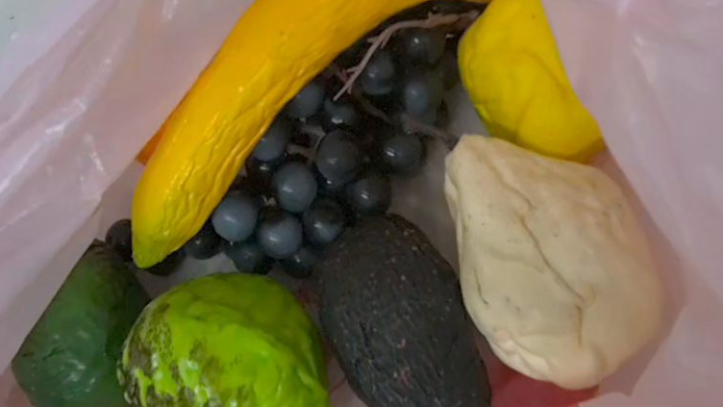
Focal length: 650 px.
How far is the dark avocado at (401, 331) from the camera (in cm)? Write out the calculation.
Physical span ≈ 4.7 cm
Endpoints: (336, 354), (465, 310)
Apparent span = √((465 - 336)² + (354 - 310)²) = 136 px
Depth = focal length · physical span / apparent span = 650 · 4.7 / 136 = 22.5 cm
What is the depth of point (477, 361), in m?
0.22
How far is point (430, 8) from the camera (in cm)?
23.9
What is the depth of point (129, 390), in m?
0.22
